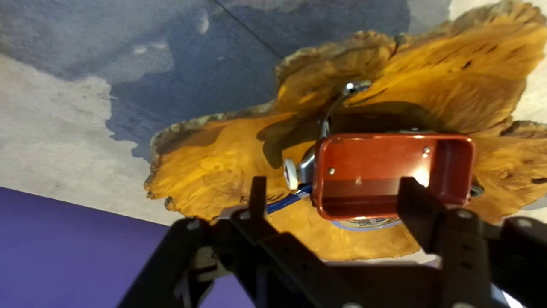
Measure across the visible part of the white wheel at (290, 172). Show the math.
Real span ≈ 2.0 cm
Endpoints: (288, 159), (293, 190)
Span in the image = √((293 - 288)² + (190 - 159)²) = 31 px
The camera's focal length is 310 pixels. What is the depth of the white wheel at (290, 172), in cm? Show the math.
Distance = focal length × real span / span in the image = 310 × 2.0 / 31 = 20.0 cm
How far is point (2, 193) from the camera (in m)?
0.246
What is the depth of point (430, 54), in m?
0.137
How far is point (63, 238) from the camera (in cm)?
27.6
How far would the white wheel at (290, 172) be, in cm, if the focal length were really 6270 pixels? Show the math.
Distance = focal length × real span / span in the image = 6270 × 2.0 / 31 = 404.5 cm
